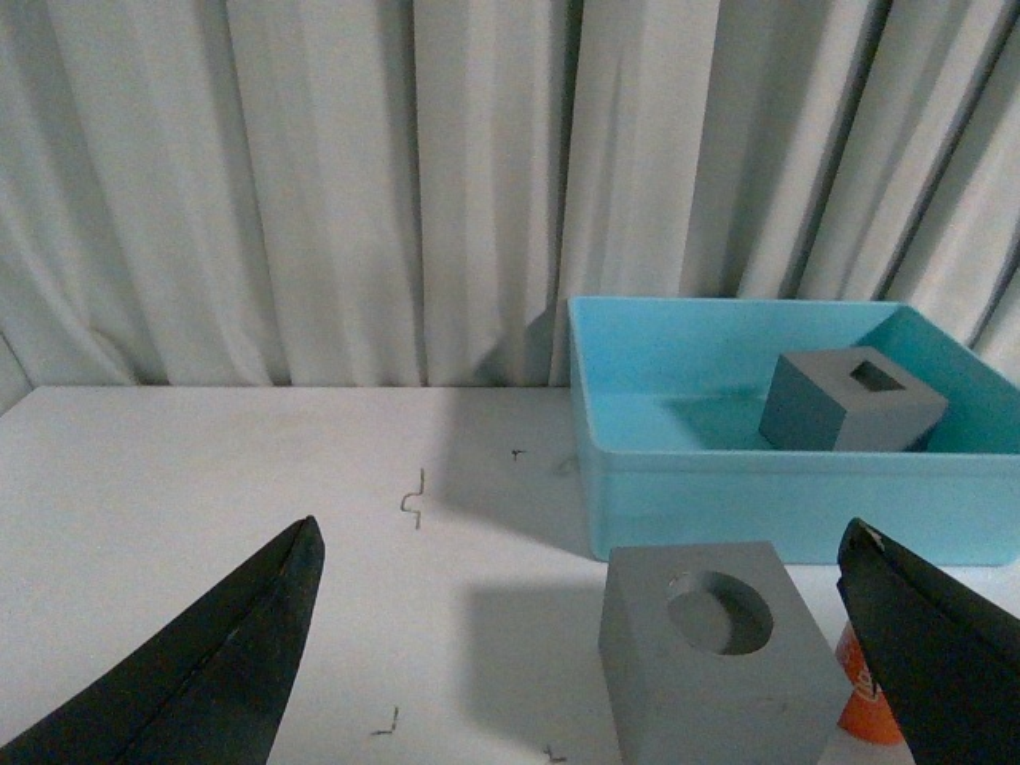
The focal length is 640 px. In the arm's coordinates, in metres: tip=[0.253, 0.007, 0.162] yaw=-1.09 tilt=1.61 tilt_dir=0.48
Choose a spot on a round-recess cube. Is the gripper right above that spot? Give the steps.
Round-recess cube: pixel (717, 654)
Going straight down, the gripper lands: below the image
Gap right in the image ~ 0.097 m
Gap up in the image ~ 0.128 m
Image right, in the arm's axes = (cos(yaw), sin(yaw)) = (cos(-1.09), sin(-1.09)) = (0.462, -0.887)
Image up, in the arm's axes = (-sin(yaw), cos(yaw)) = (0.887, 0.462)
Move = gap right * image right + gap up * image up = 0.097 * (0.462, -0.887) + 0.128 * (0.887, 0.462) = (0.158, -0.027) m
New position = tip + move = (0.253, 0.007) + (0.158, -0.027) = (0.411, -0.020) m
Distance to move = sqrt(0.158**2 + (-0.027)**2) = 0.160 m
Lined up (within 0.02 m)? 0.160 >= 0.02, so no
